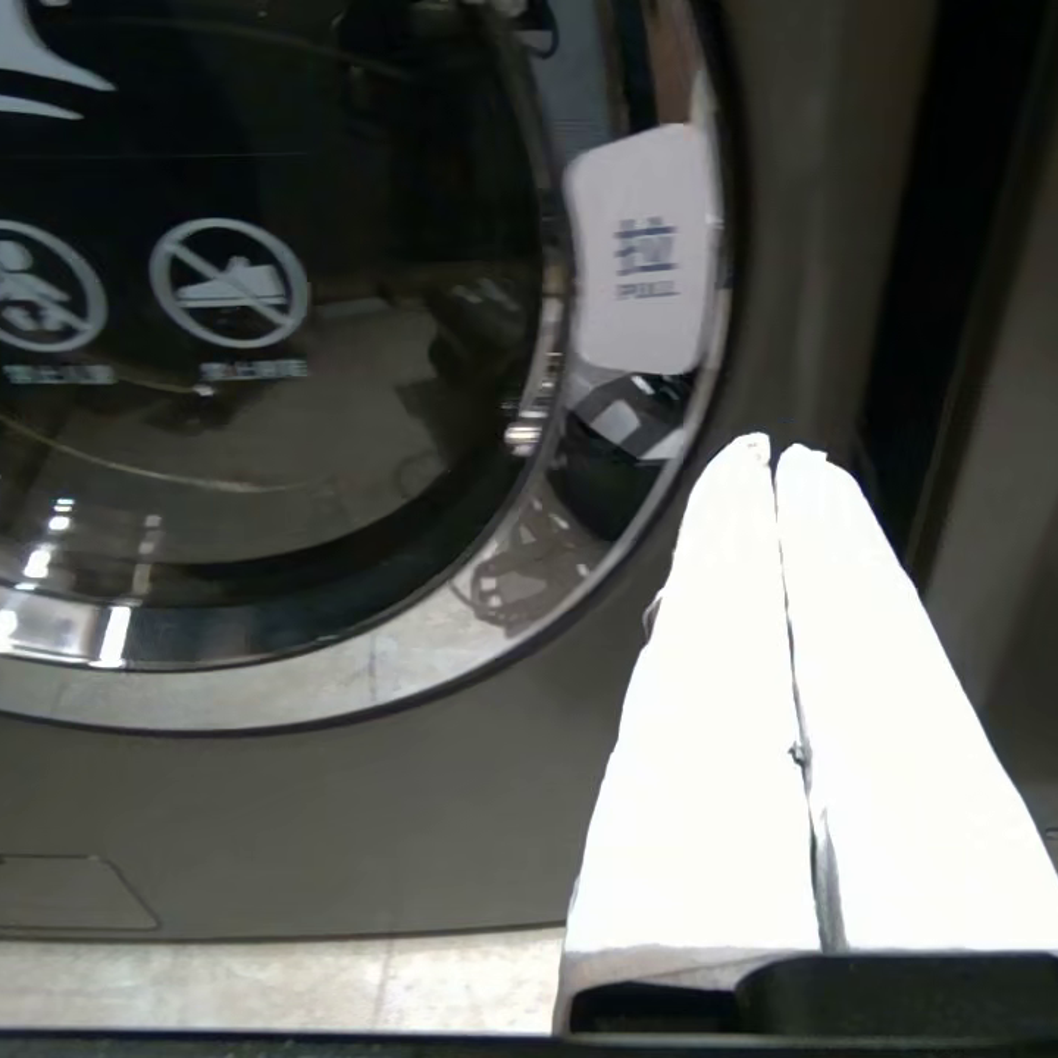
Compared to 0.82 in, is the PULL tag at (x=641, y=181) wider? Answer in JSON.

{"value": true}

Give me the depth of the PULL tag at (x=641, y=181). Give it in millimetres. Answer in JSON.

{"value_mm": 338}

